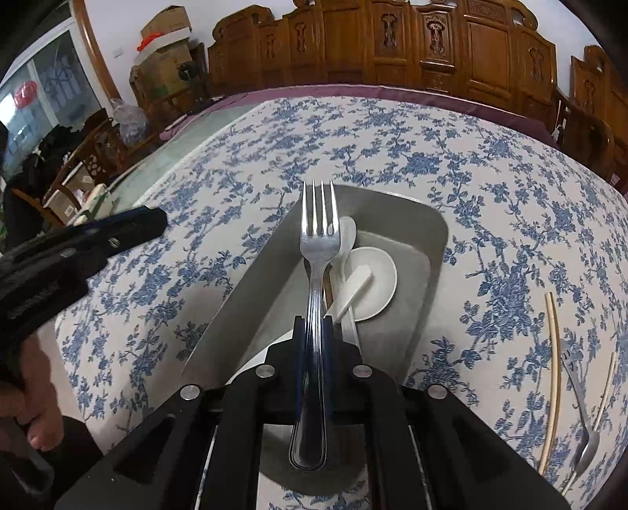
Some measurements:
What distance is the grey metal tray at (428,235) from the camera at, in metres? No need to be exact. Return JSON.
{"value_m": 0.18}
Give me the range from the camera to the steel fork at (320,235). [metres] No need to be exact. Return JSON.
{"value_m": 0.16}
How far away from the viewer does the spot at (158,194) sit, in metres? No need to be exact. Return JSON.
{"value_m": 0.39}
Give me the range from the camera to the spot at (363,117). [metres] No need to be exact. Return JSON.
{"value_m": 0.40}
How far from the steel fork at (320,235) is the grey metal tray at (428,235), in metres? No need to be exact. Return JSON.
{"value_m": 0.09}
Estimate the camera's range to the spot at (372,440). [metres] No need to be exact. Return JSON.
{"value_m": 0.05}
